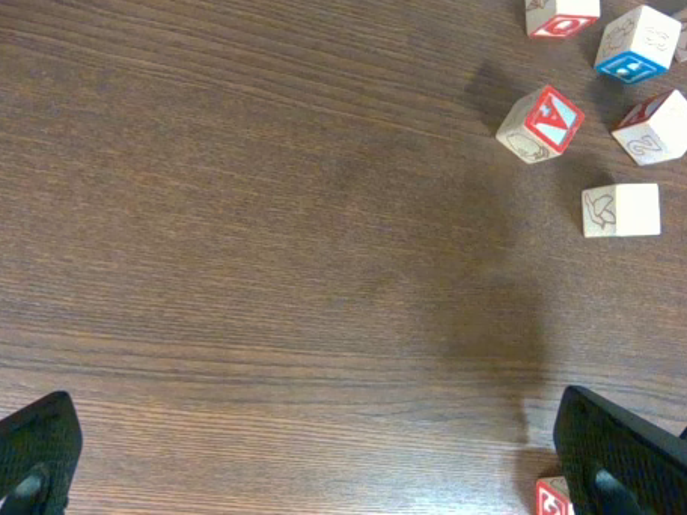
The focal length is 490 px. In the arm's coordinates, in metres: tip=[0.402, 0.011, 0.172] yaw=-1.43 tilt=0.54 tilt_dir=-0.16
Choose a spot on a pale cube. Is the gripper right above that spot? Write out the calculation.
Pale cube: pixel (622, 207)
Going straight down, the gripper lands at: (262, 322)
Error right in the image ≈ 0.208 m
Error up in the image ≈ 0.069 m
Image right, in the arm's axes = (cos(yaw), sin(yaw)) = (cos(-1.43), sin(-1.43)) = (0.140, -0.990)
Image up, in the arm's axes = (-sin(yaw), cos(yaw)) = (0.990, 0.140)
Move = error right × image right + error up × image up = 0.208 × (0.140, -0.990) + 0.069 × (0.990, 0.140) = (0.097, -0.196) m
New position = tip + move = (0.402, 0.011) + (0.097, -0.196) = (0.499, -0.185) m
Length of the move = √(0.097² + (-0.196)²) = 0.219 m
Lined up (within 0.02 m)? 0.219 ≥ 0.02, so no
